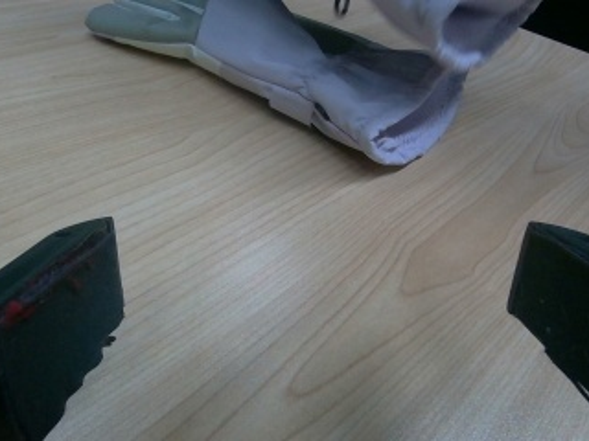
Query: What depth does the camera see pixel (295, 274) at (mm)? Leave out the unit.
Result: 153
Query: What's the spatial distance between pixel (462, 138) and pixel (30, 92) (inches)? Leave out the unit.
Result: 9.9
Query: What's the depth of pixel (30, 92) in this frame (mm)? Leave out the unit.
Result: 216
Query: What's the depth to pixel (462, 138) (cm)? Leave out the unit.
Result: 24.2
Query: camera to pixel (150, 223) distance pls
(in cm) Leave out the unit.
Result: 16.1
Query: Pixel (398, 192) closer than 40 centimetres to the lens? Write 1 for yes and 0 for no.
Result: 1
